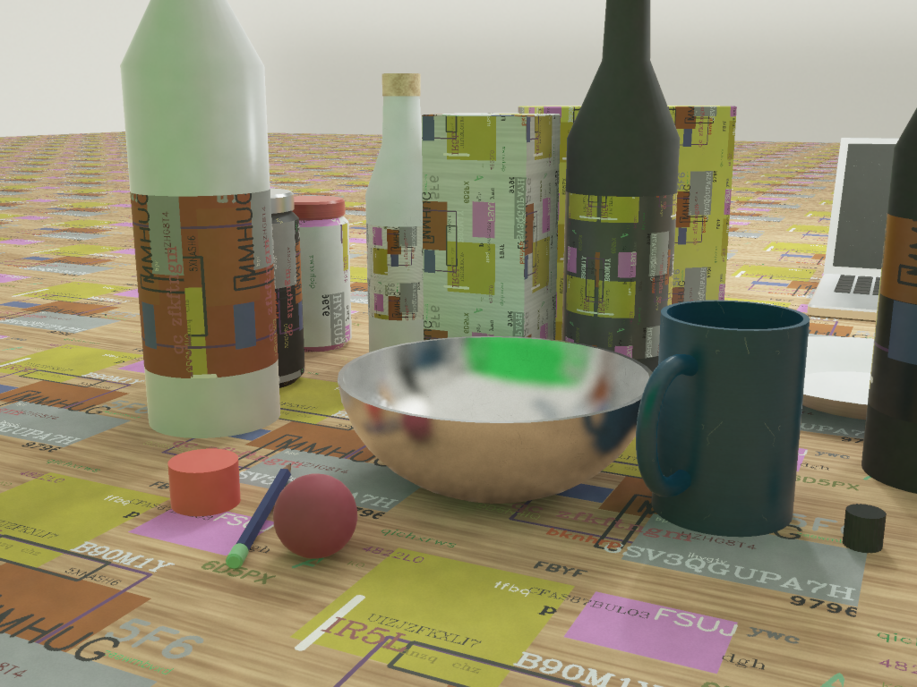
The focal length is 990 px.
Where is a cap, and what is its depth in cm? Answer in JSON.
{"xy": [864, 528], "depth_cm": 47.5}
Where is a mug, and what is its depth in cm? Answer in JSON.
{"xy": [724, 416], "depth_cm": 48.1}
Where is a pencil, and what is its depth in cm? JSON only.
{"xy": [257, 520], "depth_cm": 49.7}
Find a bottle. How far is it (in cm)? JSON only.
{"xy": [396, 219], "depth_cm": 77.3}
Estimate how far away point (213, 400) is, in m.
0.634
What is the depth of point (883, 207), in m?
1.168
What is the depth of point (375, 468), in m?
0.587
